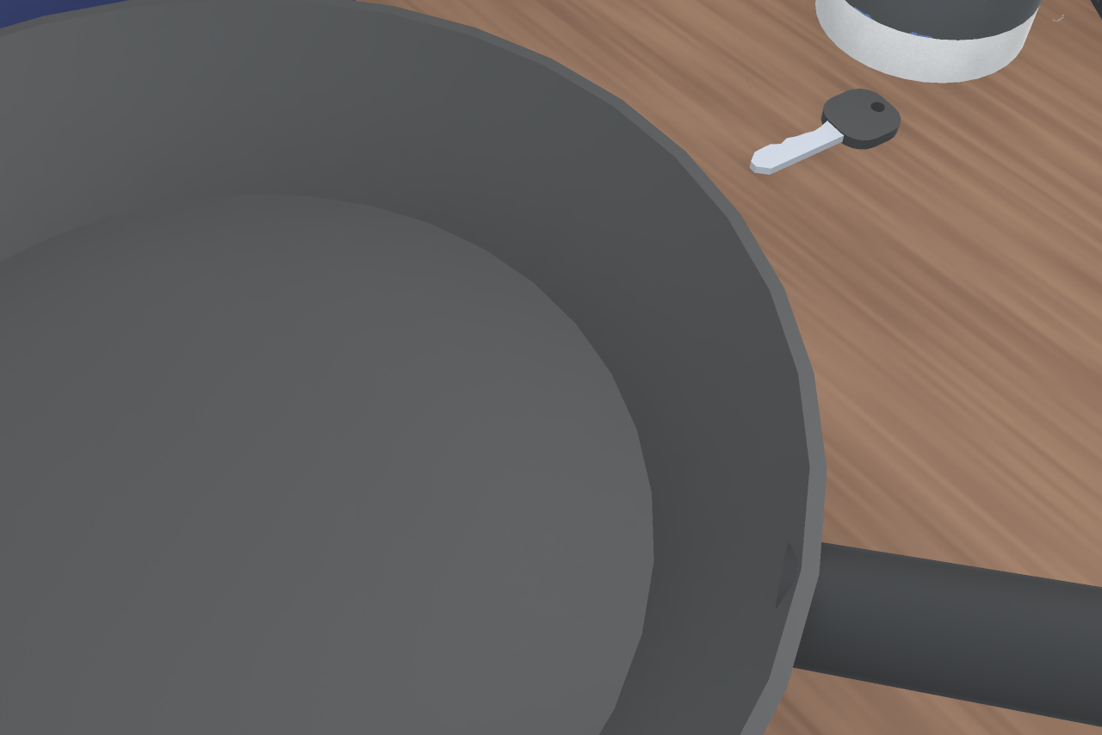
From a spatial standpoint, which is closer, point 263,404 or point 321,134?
point 263,404

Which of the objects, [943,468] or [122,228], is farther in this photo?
[122,228]

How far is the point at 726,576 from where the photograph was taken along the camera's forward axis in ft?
0.721

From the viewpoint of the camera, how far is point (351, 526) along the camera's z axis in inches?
9.85

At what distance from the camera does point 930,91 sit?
0.340 m

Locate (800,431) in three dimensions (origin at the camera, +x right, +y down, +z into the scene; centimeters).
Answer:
(4.5, 1.2, 21.8)

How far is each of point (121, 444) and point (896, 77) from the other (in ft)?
0.756

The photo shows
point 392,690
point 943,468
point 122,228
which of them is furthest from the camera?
point 122,228

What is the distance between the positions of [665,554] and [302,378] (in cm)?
9.2

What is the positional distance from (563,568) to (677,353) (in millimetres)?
52

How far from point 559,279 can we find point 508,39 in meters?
0.101

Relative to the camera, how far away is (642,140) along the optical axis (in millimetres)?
263

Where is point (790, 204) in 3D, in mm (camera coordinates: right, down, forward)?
(62, -42, 313)

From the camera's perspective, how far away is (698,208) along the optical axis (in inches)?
9.99

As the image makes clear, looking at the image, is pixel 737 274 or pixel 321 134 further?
pixel 321 134

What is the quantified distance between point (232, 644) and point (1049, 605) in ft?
0.486

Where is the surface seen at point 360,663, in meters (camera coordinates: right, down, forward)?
(-0.037, 0.057, 0.233)

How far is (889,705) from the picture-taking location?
23.3 cm

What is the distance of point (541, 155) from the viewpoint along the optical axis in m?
0.281

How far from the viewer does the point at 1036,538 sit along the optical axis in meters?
0.256

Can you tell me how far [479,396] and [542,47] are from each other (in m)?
0.127

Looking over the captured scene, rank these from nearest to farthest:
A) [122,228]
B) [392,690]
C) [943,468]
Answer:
[392,690] → [943,468] → [122,228]

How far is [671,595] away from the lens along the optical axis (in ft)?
0.768
